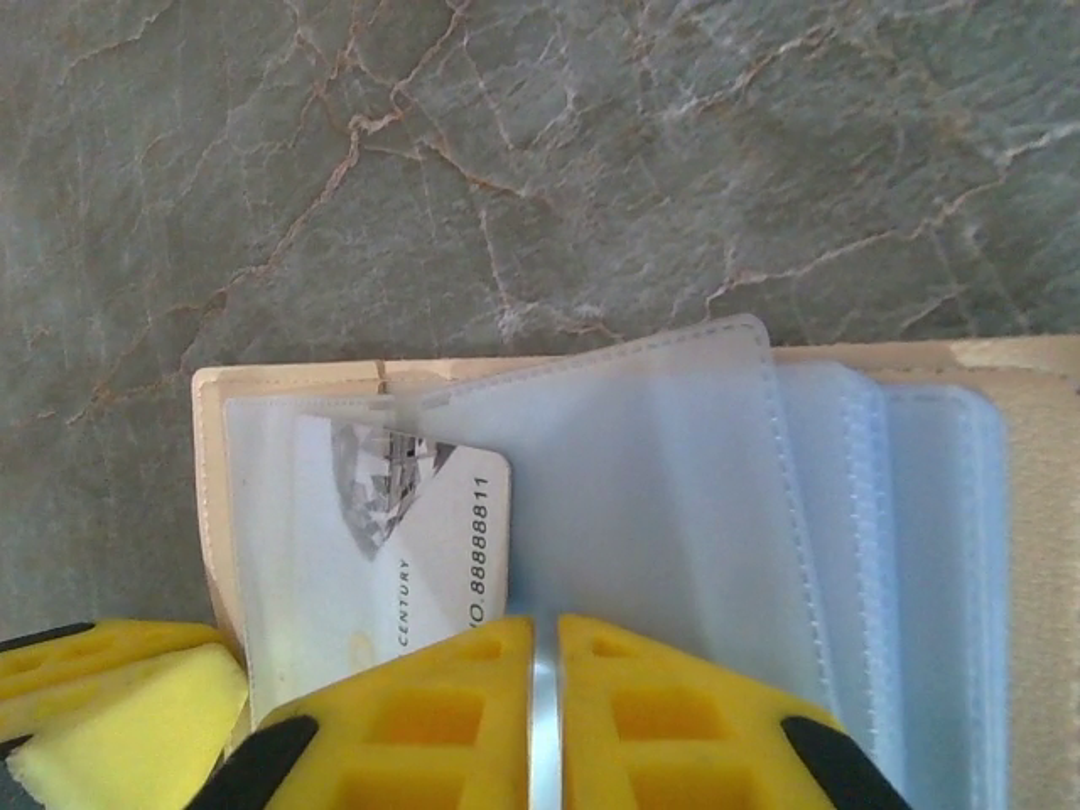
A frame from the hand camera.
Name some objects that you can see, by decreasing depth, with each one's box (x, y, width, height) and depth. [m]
white plastic card: [228, 398, 282, 324], 0.115 m
white plastic card: [778, 361, 126, 429], 0.073 m
white plastic card: [886, 385, 123, 425], 0.068 m
beige leather card holder: [192, 336, 888, 474], 0.067 m

